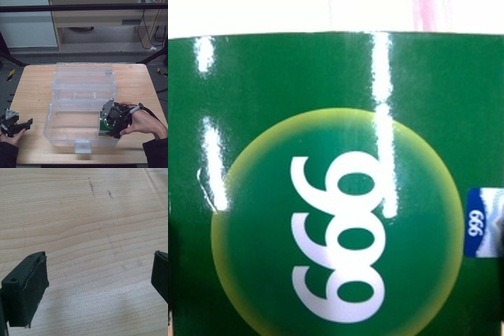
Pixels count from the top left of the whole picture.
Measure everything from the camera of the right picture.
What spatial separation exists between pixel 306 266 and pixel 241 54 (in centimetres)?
4.9

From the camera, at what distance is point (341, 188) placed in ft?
0.223

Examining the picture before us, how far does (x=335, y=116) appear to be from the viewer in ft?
0.217

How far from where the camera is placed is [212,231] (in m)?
0.066

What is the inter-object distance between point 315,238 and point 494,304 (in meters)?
0.047

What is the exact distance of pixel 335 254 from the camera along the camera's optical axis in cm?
6.9

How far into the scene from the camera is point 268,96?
65 millimetres

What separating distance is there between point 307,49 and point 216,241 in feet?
0.154

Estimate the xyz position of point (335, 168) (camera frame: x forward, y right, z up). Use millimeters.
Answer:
(67, 0, 0)

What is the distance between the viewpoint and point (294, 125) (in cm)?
6.5

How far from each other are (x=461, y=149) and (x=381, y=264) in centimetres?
3.1

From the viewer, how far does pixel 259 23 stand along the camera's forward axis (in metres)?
0.225

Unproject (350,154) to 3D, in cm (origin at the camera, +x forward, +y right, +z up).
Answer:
(6.8, 0.3, 0.3)

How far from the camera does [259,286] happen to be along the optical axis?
0.069m

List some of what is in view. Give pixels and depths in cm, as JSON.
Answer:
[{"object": "glossy green box", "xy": [336, 189], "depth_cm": 6.8}]
